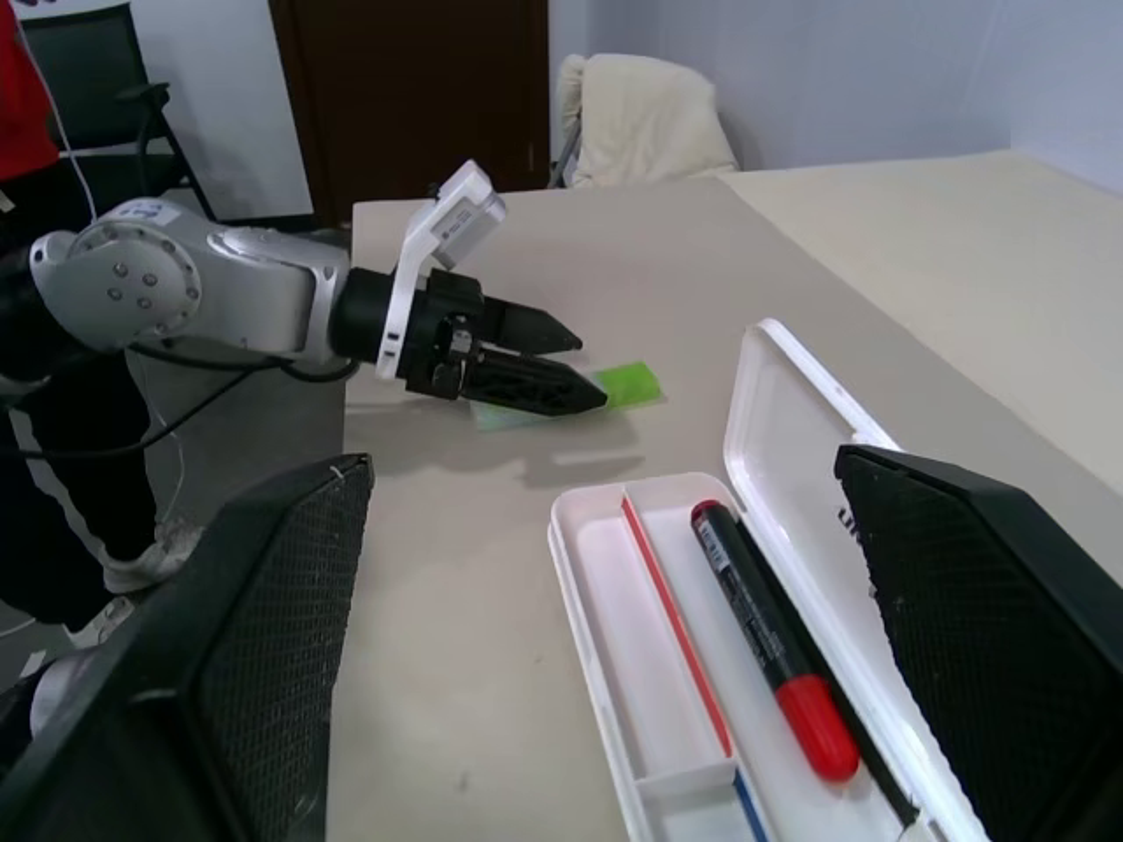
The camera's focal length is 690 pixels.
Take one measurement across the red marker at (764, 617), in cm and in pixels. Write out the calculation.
True size ~ 12.4 cm
Edge pixels: (707, 502), (846, 781)
Size in pixels = sqrt((846 - 707)**2 + (781 - 502)**2) = 312 px
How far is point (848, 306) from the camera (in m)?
0.49
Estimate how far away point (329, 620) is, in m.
0.08
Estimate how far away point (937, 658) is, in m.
0.08
